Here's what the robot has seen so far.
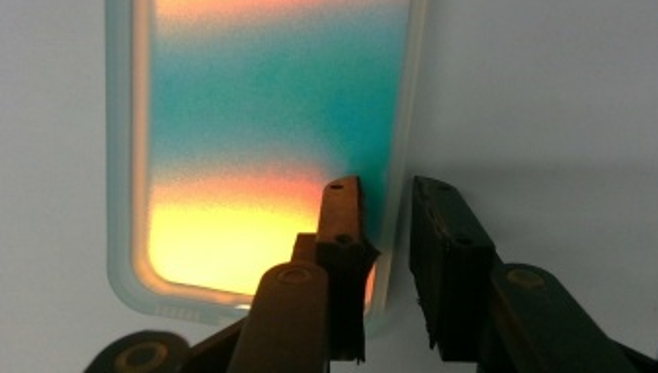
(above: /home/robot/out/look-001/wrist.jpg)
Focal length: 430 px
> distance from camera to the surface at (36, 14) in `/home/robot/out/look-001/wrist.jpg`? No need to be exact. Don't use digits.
eleven centimetres
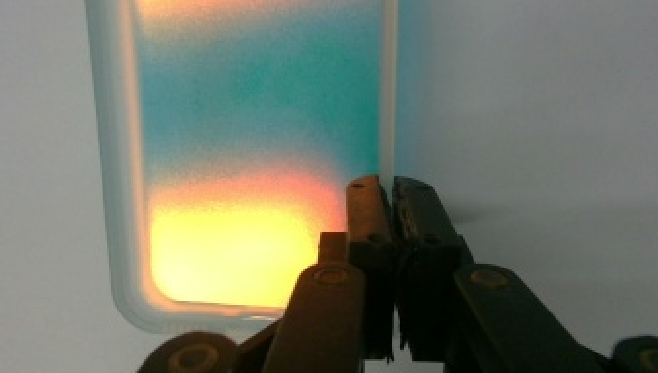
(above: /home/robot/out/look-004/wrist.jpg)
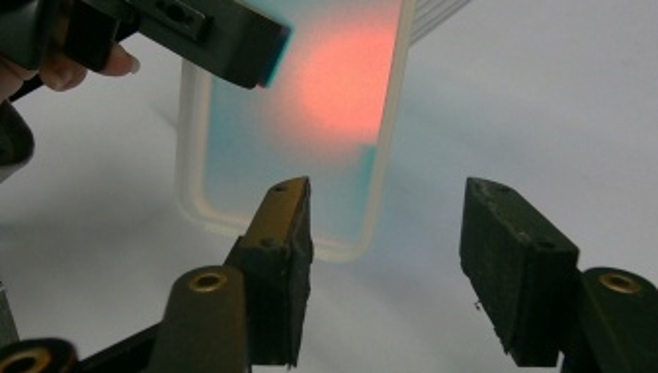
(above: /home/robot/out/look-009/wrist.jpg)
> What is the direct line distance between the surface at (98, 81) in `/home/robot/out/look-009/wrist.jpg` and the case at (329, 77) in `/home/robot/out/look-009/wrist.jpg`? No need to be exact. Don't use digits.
thirty-two centimetres
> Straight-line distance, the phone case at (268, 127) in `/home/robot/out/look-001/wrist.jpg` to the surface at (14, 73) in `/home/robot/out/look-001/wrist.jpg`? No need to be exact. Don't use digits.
seven centimetres
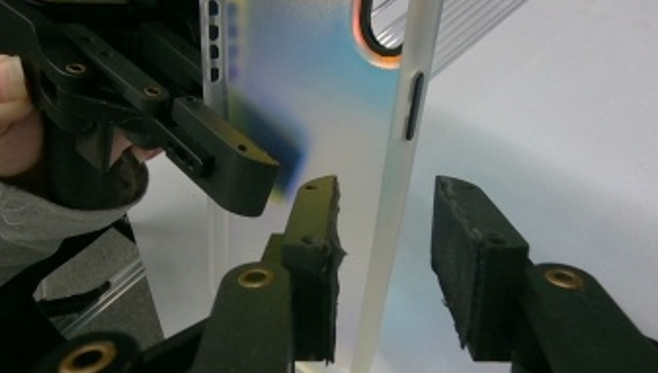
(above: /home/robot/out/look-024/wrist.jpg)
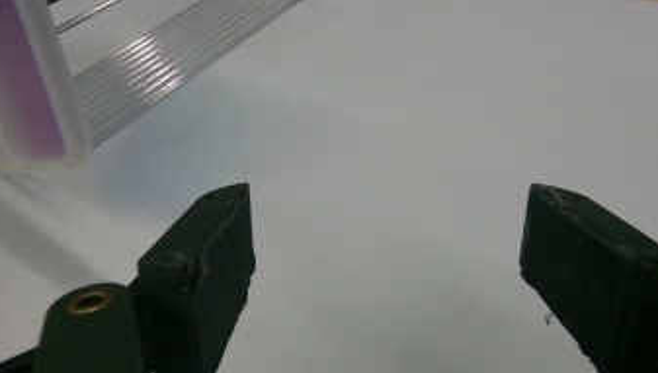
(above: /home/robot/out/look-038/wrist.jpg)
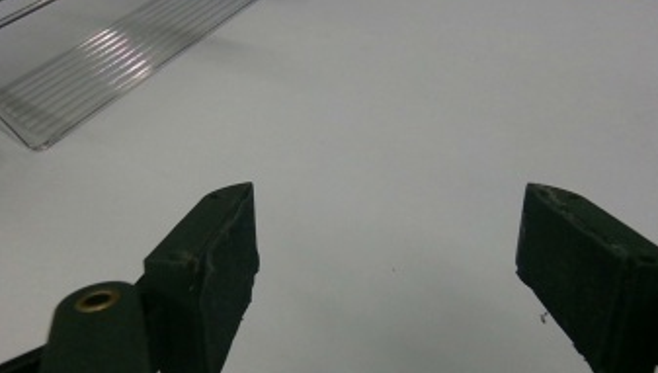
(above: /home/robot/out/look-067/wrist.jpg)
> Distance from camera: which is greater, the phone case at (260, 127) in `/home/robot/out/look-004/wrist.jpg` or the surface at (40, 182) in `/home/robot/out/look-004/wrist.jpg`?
the surface at (40, 182) in `/home/robot/out/look-004/wrist.jpg`
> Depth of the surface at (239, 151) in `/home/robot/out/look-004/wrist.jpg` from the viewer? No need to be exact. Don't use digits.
ten centimetres
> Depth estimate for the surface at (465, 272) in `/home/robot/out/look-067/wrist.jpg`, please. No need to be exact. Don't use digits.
eighteen centimetres
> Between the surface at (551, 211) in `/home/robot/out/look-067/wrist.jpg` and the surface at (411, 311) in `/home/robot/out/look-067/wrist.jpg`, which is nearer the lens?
the surface at (551, 211) in `/home/robot/out/look-067/wrist.jpg`
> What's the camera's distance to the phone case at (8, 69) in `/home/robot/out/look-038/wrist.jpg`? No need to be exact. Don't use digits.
twenty centimetres
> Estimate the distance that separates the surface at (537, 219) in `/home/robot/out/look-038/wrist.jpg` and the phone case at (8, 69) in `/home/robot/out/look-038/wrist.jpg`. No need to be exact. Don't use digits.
twenty-three centimetres
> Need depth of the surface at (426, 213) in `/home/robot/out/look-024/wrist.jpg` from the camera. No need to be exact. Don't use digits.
twenty-four centimetres
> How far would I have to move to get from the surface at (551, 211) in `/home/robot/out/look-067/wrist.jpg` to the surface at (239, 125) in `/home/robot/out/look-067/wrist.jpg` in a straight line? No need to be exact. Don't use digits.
twenty-one centimetres
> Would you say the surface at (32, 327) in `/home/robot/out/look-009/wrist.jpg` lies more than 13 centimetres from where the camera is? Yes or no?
yes
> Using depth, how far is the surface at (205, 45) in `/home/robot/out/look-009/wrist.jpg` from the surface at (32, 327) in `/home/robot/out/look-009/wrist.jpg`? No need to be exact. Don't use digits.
twenty centimetres
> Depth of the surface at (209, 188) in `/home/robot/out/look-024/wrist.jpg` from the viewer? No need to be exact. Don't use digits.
fourteen centimetres
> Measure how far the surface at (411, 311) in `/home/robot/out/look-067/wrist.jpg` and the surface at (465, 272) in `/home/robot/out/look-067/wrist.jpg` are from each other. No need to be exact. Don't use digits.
three centimetres
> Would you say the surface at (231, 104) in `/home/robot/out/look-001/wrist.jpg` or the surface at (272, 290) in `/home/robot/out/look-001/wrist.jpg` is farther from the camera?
the surface at (231, 104) in `/home/robot/out/look-001/wrist.jpg`
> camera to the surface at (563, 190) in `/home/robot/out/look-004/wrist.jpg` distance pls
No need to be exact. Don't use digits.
eleven centimetres
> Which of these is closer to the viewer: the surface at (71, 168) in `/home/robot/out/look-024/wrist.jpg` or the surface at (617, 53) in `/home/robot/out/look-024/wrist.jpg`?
the surface at (71, 168) in `/home/robot/out/look-024/wrist.jpg`
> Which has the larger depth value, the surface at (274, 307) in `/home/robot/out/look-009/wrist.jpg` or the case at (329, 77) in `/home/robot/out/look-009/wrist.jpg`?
the case at (329, 77) in `/home/robot/out/look-009/wrist.jpg`
